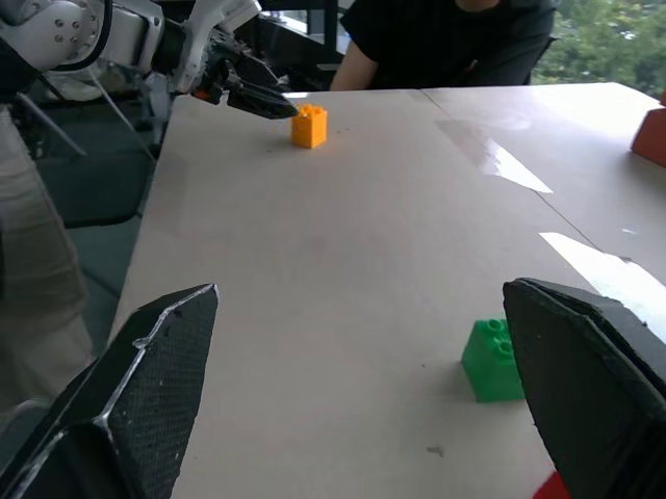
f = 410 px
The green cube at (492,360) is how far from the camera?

~0.208 meters

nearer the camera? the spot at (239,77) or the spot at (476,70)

the spot at (239,77)

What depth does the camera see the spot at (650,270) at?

~0.318 meters

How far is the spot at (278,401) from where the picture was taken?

~0.224 meters

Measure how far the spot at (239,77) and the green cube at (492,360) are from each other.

~0.346 meters

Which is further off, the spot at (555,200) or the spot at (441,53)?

the spot at (441,53)

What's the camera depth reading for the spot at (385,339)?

~0.260 meters

